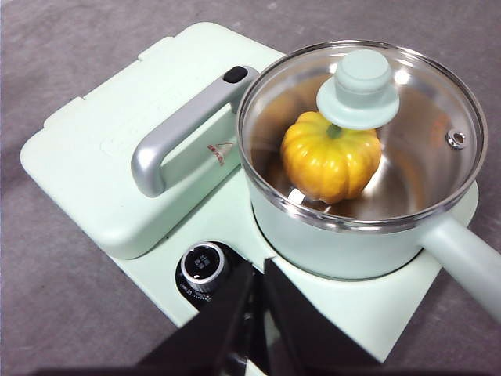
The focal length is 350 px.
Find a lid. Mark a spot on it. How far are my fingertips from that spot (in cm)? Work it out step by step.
Where the fingertips would meet: at (259, 271), depth ≈ 12.3 cm
Lid: at (434, 141), depth ≈ 24.7 cm
Ahead = object depth - fingertip depth = 24.7 - 12.3 = 12.4 cm
Right of the fingertips ≈ 12.2 cm
Down from the fingertips ≈ -6.1 cm
Total distance = √(ahead² + right² + down²) = √(12.4² + 12.2² + (-6.1)²) = 18.4 cm
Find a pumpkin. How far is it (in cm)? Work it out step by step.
Location: (331, 160)
Edge pixels: (281, 145), (373, 174)
Size in the image = √((373 - 281)² + (174 - 145)²) = 96 px
Real size ≈ 7.5 cm
Distance = focal length · real size / size in the image = 350 · 7.5 / 96 = 27.3 cm
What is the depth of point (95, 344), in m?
0.310
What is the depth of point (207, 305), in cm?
8.9
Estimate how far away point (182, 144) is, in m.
0.299
